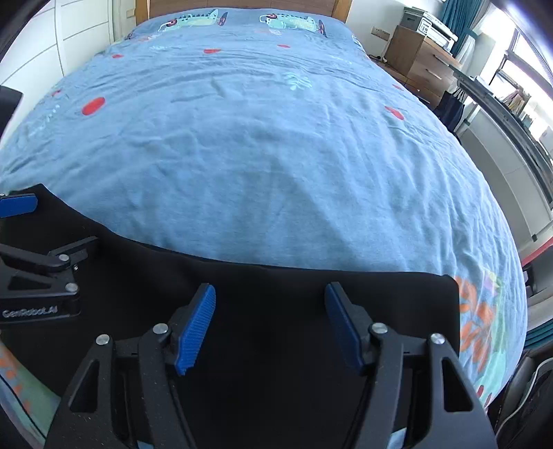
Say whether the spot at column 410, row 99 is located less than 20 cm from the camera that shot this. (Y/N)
N

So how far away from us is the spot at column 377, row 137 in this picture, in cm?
About 23.9 cm

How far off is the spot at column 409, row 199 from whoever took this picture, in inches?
About 7.5 in

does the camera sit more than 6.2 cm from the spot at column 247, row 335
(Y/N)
Y

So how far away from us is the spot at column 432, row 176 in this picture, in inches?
About 8.8 in

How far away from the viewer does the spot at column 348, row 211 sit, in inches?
About 6.5 in

